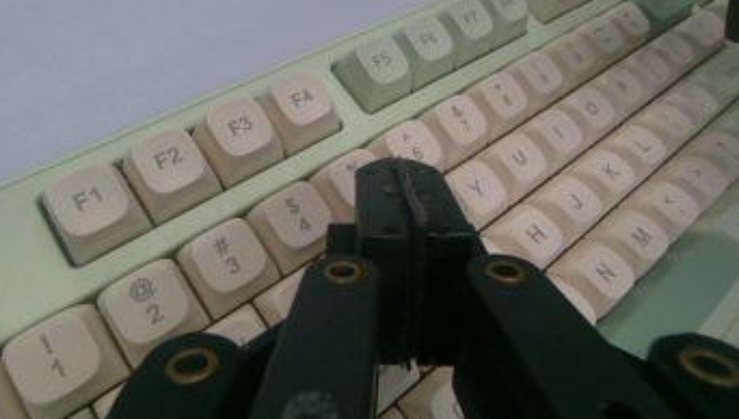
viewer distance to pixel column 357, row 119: 136 millimetres
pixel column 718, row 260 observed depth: 143 millimetres
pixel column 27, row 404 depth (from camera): 83 millimetres
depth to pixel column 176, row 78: 164 millimetres
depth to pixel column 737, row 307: 143 millimetres
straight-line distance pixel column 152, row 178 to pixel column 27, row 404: 49 millimetres
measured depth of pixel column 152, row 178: 104 millimetres
